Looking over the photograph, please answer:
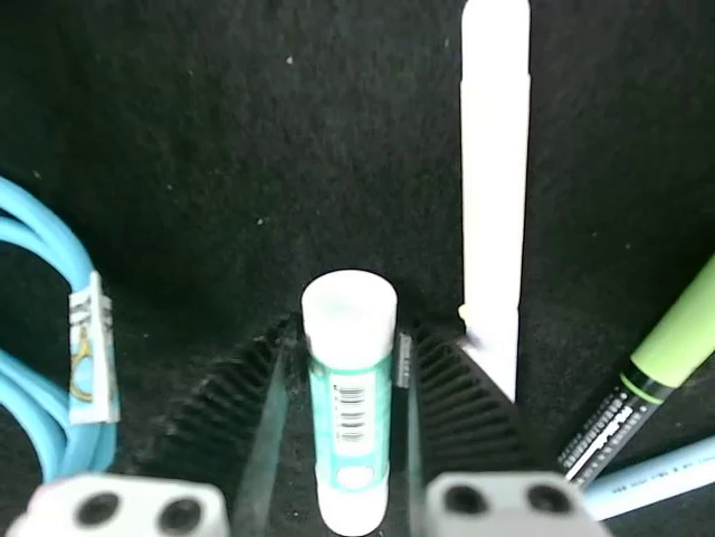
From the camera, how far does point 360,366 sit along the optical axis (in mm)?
116

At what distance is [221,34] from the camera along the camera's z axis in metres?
0.100

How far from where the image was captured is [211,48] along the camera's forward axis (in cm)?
10.2

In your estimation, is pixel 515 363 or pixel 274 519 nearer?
pixel 515 363

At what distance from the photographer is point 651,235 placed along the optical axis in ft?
0.382

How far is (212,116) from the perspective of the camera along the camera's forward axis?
0.108m

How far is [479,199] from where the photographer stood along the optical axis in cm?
11.0

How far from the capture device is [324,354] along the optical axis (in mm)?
116

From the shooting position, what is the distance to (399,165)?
0.111 meters

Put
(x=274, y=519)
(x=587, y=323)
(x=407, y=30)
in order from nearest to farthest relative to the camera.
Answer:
(x=407, y=30), (x=587, y=323), (x=274, y=519)

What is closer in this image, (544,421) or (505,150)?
(505,150)

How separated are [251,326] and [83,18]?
7.8 cm

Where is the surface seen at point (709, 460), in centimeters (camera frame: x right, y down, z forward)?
(10.1, 5.5, 14.2)

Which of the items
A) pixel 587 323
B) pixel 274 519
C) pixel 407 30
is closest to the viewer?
pixel 407 30

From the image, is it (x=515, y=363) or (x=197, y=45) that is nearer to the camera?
(x=197, y=45)

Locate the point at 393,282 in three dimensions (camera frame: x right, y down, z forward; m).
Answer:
(0.011, 0.005, 0.126)

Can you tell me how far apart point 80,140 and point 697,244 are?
141 millimetres

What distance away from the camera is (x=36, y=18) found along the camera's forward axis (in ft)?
0.329

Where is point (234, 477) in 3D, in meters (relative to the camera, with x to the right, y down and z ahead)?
(-0.019, 0.035, 0.083)

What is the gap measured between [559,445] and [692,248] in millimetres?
68

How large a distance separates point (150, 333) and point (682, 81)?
13.7 cm

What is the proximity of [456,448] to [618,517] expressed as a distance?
11.4 cm

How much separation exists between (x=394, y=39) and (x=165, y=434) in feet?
0.280
